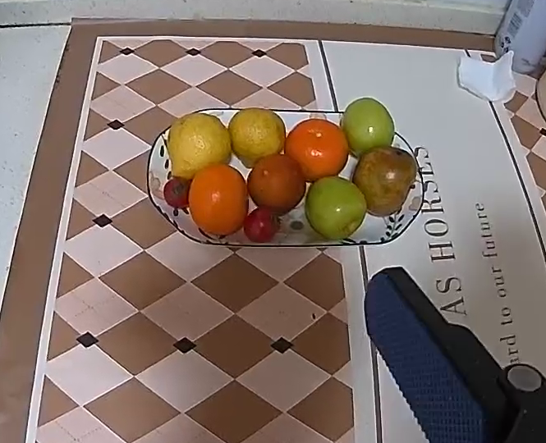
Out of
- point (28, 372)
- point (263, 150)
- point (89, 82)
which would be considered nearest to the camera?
point (28, 372)

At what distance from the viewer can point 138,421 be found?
0.385 metres

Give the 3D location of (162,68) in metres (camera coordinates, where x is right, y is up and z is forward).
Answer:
(-0.131, 0.183, 0.571)

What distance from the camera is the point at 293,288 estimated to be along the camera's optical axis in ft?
1.518

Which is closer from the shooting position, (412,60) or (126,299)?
(126,299)

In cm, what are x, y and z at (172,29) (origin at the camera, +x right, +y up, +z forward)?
(-12.7, 24.7, 60.6)

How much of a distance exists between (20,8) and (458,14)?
623mm

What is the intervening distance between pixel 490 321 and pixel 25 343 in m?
0.439

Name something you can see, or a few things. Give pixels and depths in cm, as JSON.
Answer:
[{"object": "fruit plate", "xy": [387, 227], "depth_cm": 48.6}, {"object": "desk", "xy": [22, 92], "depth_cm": 52.6}]

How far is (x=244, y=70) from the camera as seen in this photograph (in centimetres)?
58.6

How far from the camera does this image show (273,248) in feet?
1.575

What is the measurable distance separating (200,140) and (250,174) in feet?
0.181

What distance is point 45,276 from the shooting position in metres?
0.428

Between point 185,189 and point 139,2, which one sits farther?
point 139,2

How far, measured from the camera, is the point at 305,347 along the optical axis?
1.435 feet

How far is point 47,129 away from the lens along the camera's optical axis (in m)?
0.506

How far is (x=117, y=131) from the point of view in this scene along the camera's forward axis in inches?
20.41

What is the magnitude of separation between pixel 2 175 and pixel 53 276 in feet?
0.446
